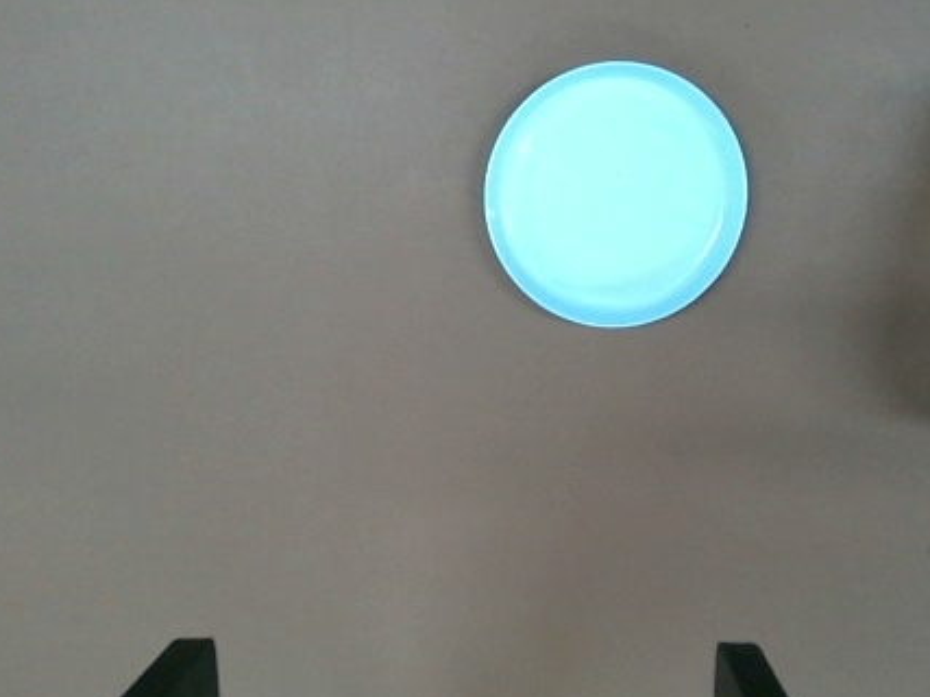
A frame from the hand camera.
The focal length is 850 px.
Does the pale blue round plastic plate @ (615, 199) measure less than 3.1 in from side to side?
No
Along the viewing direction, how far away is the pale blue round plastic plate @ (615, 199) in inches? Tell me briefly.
The pale blue round plastic plate @ (615, 199) is at a depth of 23.9 in.
